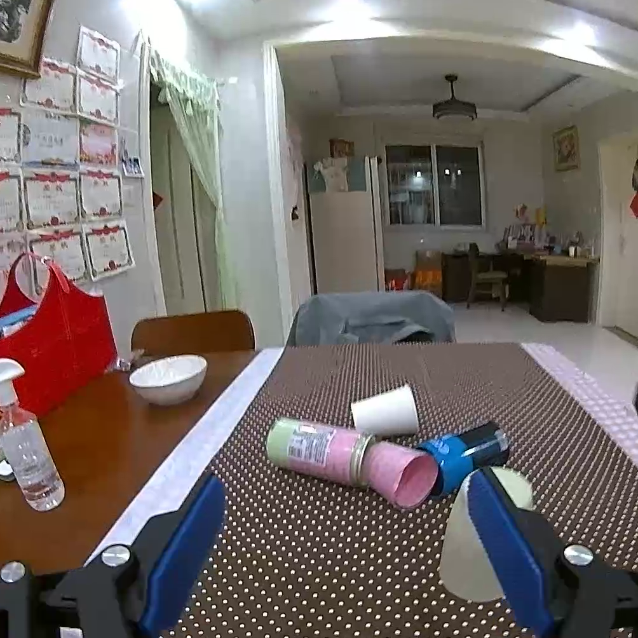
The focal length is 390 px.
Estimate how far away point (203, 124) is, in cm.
186.5
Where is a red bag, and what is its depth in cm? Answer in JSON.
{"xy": [63, 348], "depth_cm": 76.3}
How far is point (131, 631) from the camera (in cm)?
5.0
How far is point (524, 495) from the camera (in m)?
0.261
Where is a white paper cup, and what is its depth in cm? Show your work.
Position in the image: (388, 414)
Endpoints: (354, 423), (416, 407)
Size in pixels = √((416 - 354)² + (423 - 407)²) = 64 px
Real size ≈ 8.8 cm
Distance = focal length × real size / size in pixels = 390 × 8.8 / 64 = 53.6 cm
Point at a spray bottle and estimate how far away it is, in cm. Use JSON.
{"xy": [21, 437], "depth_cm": 38.4}
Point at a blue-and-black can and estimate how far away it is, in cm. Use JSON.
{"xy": [459, 454], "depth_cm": 41.2}
